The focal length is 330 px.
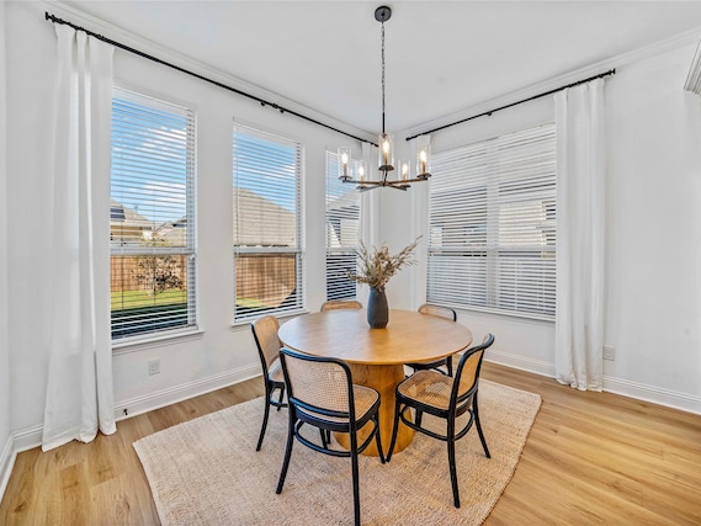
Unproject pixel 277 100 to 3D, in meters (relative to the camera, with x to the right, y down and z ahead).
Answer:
(-0.78, -1.73, 3.46)

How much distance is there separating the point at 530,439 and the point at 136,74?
399cm

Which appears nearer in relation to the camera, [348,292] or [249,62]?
[249,62]

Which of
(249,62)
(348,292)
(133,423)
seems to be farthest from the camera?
(348,292)

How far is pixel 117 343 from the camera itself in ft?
8.13

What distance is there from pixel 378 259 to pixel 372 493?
4.40 feet

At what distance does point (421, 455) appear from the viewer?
2029mm

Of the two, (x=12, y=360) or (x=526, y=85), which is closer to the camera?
(x=12, y=360)

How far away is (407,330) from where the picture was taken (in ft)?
7.26

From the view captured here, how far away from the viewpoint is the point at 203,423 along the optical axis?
7.93 feet

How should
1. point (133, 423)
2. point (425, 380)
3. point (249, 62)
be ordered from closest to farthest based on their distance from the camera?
point (425, 380) < point (133, 423) < point (249, 62)

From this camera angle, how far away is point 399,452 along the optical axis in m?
2.06

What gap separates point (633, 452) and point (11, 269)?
4.12 meters

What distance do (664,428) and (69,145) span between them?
4618 mm

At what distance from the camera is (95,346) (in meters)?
2.25

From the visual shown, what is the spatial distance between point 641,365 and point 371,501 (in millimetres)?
2690

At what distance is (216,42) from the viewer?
2601 millimetres

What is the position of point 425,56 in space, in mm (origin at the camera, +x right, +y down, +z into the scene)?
(637, -1754, 2768)

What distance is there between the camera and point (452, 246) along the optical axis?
4079 mm

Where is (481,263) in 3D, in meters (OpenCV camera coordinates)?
(1.54, 0.00, 3.85)

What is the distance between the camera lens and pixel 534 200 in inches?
134

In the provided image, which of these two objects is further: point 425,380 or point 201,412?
point 201,412

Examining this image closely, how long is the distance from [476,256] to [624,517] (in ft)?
8.74
